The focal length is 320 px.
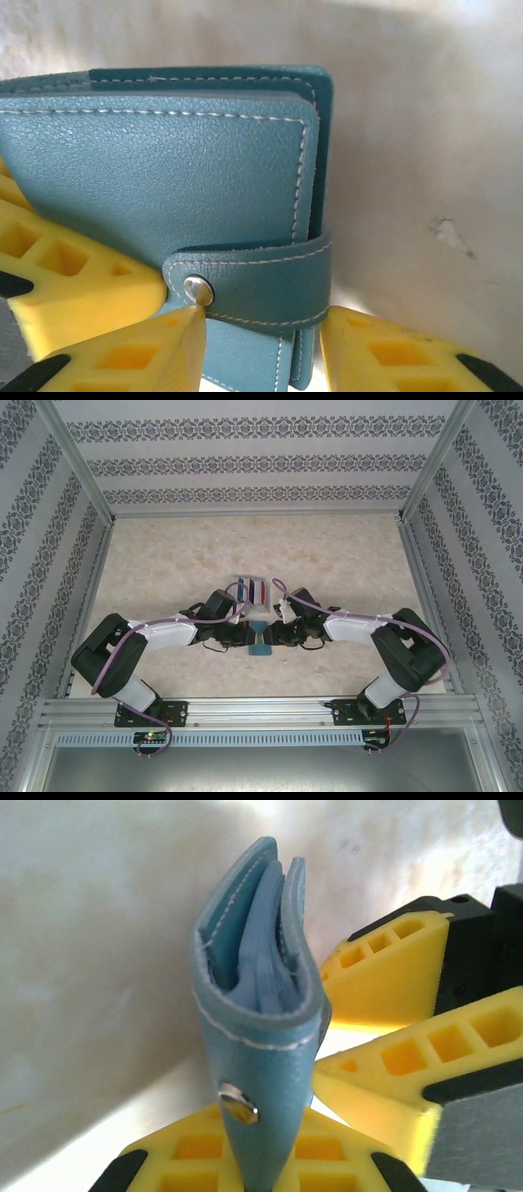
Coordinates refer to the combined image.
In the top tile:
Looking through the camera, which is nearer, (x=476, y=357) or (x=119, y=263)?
(x=476, y=357)

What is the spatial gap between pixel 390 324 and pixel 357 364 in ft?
0.062

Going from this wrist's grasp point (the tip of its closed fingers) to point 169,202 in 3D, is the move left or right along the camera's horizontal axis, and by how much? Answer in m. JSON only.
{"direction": "left", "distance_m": 0.023}

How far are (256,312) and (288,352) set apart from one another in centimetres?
2.2

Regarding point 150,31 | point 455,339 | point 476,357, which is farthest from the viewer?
point 150,31

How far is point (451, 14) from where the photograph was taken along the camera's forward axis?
7.0cm

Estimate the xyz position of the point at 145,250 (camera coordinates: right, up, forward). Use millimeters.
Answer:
(-33, -15, 91)

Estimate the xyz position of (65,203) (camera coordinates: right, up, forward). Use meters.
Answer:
(-0.054, -0.001, 0.087)

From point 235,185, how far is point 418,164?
0.152ft

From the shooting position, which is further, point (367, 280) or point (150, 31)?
point (150, 31)

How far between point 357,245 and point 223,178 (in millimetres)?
48

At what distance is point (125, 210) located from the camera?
84 mm

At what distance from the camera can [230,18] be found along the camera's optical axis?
113 millimetres

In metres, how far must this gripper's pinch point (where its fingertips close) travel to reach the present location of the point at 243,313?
0.010

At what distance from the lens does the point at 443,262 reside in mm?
81

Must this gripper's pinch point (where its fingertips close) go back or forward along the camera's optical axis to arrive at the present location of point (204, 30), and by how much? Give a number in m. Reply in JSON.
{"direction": "forward", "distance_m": 0.030}

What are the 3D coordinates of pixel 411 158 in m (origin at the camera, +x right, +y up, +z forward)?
(0.038, 0.011, 0.081)

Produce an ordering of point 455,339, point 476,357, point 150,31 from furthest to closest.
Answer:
point 150,31
point 455,339
point 476,357

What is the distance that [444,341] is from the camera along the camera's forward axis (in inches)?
2.70

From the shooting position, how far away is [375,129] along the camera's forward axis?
8.6 centimetres

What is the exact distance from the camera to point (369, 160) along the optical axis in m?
0.089

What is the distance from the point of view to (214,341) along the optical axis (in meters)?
0.106

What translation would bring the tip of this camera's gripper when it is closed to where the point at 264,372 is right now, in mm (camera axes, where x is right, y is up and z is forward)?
(0, -21, 10)

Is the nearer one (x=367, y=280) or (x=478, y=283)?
(x=478, y=283)

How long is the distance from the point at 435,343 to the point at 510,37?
0.211ft

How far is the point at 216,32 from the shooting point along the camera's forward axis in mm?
119
